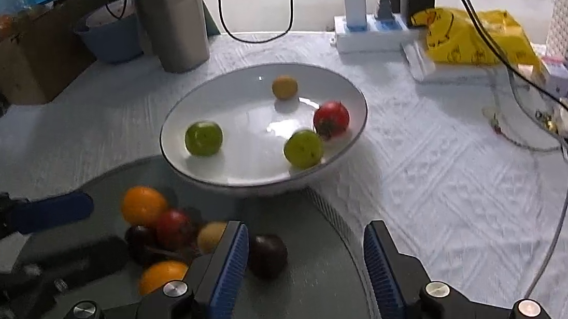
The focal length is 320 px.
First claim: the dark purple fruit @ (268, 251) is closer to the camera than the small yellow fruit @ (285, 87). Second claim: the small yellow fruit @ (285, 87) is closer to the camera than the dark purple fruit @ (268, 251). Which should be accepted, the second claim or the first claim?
the first claim
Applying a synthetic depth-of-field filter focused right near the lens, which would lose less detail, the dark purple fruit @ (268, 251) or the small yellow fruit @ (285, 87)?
the dark purple fruit
